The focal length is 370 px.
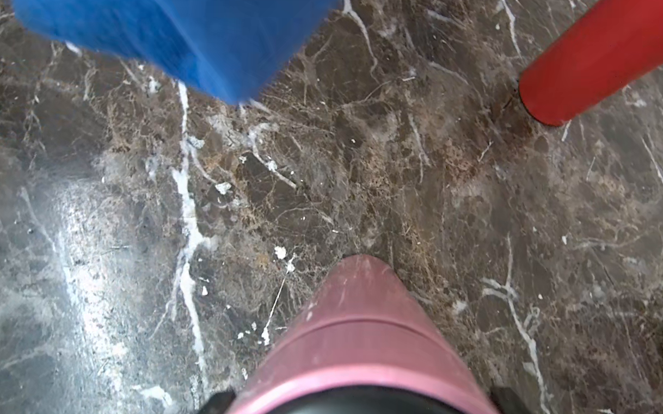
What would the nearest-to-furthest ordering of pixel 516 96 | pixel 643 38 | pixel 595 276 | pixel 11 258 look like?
pixel 643 38 < pixel 11 258 < pixel 595 276 < pixel 516 96

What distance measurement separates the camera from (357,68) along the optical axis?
0.324 m

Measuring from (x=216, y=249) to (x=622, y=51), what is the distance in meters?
0.322

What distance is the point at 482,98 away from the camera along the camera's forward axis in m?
0.337

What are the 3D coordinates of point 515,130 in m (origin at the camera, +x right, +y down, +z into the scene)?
(0.176, -0.068, 0.335)

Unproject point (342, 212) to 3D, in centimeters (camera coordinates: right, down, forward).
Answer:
(1.0, 0.4, 29.4)

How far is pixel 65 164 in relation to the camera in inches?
10.81

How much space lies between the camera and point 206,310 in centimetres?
26.6

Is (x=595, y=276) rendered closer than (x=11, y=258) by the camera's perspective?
No

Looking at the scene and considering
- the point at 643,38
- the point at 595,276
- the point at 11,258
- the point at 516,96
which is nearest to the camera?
the point at 643,38

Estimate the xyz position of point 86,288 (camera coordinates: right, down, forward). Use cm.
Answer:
(-16.2, 5.0, 26.0)

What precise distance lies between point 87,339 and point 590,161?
1.445ft

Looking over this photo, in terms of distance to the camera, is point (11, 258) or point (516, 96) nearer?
point (11, 258)

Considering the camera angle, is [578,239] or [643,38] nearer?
[643,38]

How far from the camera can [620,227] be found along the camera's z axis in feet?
1.081

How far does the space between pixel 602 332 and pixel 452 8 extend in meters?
0.315

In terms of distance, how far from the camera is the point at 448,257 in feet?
0.980

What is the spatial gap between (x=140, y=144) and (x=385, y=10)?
0.240m

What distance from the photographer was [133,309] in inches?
10.27

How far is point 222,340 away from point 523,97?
328 millimetres

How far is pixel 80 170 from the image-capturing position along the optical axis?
0.903 feet

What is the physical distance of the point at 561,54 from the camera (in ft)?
0.951

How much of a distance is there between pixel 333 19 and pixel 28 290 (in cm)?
29.8
